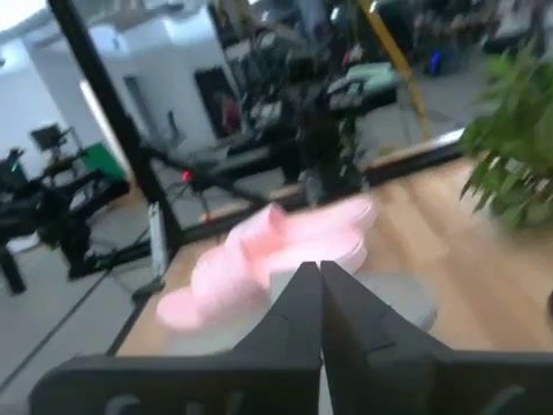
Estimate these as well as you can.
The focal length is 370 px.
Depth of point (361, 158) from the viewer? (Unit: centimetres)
That's 83.4 centimetres.
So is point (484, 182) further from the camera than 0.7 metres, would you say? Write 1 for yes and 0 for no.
0
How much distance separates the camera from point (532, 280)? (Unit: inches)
It's roughly 14.8 inches from the lens.
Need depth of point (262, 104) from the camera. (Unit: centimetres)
Close to 63.4 centimetres.
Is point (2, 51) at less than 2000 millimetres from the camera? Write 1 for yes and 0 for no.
0
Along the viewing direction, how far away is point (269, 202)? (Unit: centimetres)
That's 79.7 centimetres.
